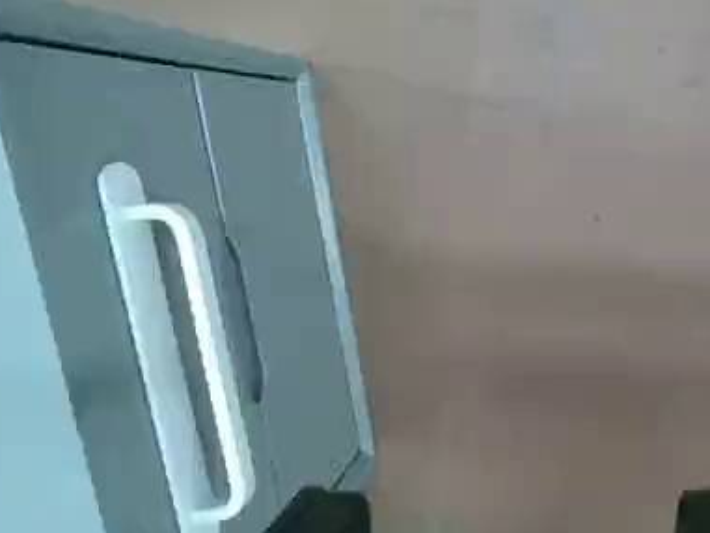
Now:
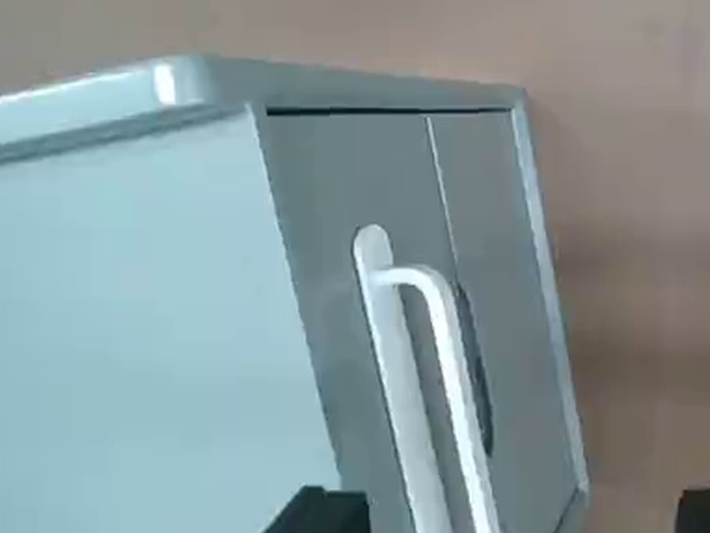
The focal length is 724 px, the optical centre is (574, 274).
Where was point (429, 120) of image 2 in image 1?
[196, 76]
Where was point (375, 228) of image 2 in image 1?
[124, 166]
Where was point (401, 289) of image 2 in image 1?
[152, 226]
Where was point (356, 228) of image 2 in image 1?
[102, 163]
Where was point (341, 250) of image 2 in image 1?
[84, 185]
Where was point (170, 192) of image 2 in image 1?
out of view
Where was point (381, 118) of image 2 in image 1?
[137, 66]
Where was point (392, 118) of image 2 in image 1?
[151, 68]
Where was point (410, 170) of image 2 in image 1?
[172, 121]
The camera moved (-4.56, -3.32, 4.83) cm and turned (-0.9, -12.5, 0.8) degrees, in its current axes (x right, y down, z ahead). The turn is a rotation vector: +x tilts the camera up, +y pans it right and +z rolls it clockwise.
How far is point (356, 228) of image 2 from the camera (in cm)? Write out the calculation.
Same point in image 1: (102, 163)
Lens distortion: small
With the camera's turn undone = (102, 163) rotated by (0.9, 12.5, -0.8) degrees = (300, 169)
Shift in y = 169 - 228 = -59 px
Pixels from centre = 169 - 274 = -105 px
Depth = (focal length * move down - pixels from centre * move ahead) / shift = (724 * (-3.32) - (-105) * 4.83) / (-59) = (-2403.68 - (-507.15)) / (-59) = -1896.53 / (-59) = 32.1 cm
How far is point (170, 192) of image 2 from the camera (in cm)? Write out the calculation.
Same point in image 1: out of view, so can't triangulate
Depth by eye: about 27.2 cm
